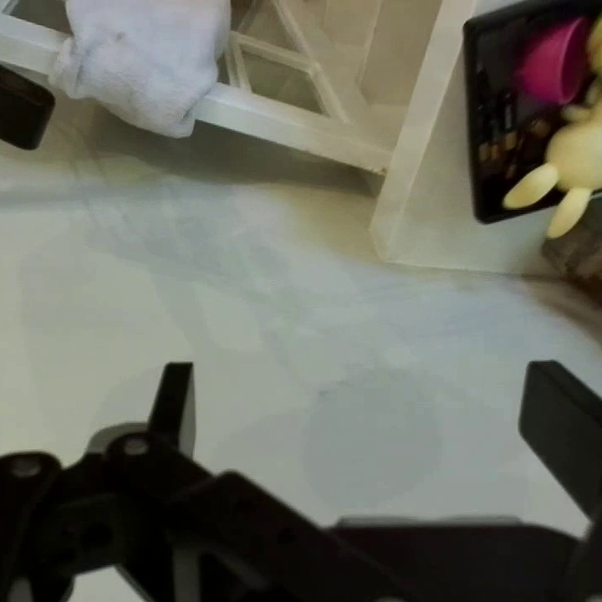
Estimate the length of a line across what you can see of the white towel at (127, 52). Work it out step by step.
Real size ≈ 14.1 cm
Endpoints: (68, 39), (216, 72)
Size in the image = √((216 - 68)² + (72 - 39)²) = 152 px
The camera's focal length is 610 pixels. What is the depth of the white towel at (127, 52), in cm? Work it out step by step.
Distance from the camera = focal length × real size / size in the image = 610 × 14.1 / 152 = 56.6 cm
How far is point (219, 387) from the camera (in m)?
0.45
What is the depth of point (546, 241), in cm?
60.5
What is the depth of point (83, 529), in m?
0.11
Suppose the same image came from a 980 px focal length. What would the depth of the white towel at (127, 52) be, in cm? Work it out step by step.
Distance from the camera = focal length × real size / size in the image = 980 × 14.1 / 152 = 90.9 cm
